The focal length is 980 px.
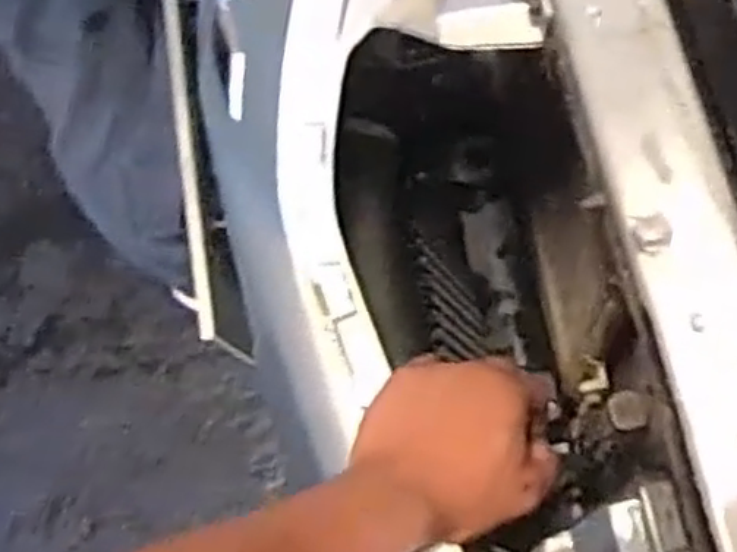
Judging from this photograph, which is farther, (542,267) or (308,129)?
(542,267)

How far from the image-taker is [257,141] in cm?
66.5

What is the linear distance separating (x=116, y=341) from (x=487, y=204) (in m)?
0.91

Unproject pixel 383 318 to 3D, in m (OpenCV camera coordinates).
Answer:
(0.013, 0.027, 0.690)

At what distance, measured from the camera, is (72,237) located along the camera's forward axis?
64.75 inches

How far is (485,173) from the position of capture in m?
0.84

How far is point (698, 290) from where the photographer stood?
43.1cm

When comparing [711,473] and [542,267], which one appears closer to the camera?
[711,473]

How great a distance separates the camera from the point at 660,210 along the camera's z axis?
443mm

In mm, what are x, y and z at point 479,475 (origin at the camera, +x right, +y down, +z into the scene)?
(64, 108, 552)

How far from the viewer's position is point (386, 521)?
19.86 inches

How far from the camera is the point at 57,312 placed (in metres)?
1.62

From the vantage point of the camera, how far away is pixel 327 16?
0.57 m

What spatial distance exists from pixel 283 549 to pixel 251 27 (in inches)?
13.56

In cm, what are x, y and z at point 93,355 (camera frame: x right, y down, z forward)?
(-41.2, 11.3, 159.5)

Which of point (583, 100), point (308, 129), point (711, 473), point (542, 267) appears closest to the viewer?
point (711, 473)

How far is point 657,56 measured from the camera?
0.46 metres

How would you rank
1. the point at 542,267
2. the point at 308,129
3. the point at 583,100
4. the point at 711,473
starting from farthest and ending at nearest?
the point at 542,267, the point at 308,129, the point at 583,100, the point at 711,473

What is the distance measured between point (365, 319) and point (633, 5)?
0.26 metres

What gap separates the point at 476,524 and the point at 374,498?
0.08m

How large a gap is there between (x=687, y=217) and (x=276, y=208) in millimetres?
306

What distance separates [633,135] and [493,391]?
7.36 inches
